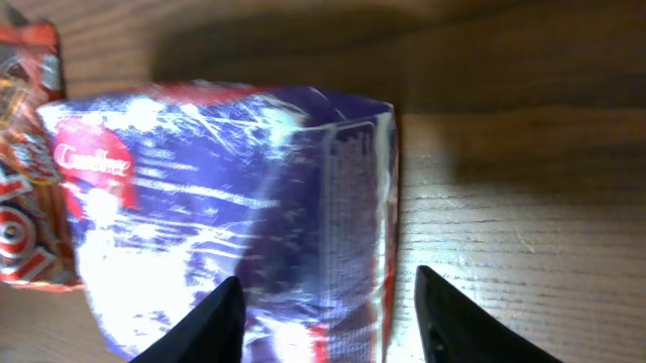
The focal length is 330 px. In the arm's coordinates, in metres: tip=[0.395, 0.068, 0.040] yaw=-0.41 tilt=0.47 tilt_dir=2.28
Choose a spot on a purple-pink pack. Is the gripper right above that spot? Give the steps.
Purple-pink pack: at (232, 176)
Where the gripper would land: (319, 300)
Error right in the image ≈ -0.019 m
Error up in the image ≈ 0.037 m
Image right, in the arm's axes = (cos(yaw), sin(yaw)) = (cos(-0.41), sin(-0.41)) = (0.917, -0.399)
Image up, in the arm's axes = (-sin(yaw), cos(yaw)) = (0.399, 0.917)
Move = error right × image right + error up × image up = -0.019 × (0.917, -0.399) + 0.037 × (0.399, 0.917) = (-0.003, 0.042) m
Goal = tip + move = (0.395, 0.068) + (-0.003, 0.042) = (0.392, 0.110) m
Length of the move = √((-0.003)² + 0.042²) = 0.042 m
Lined up (within 0.02 m)? 0.042 ≥ 0.02, so no
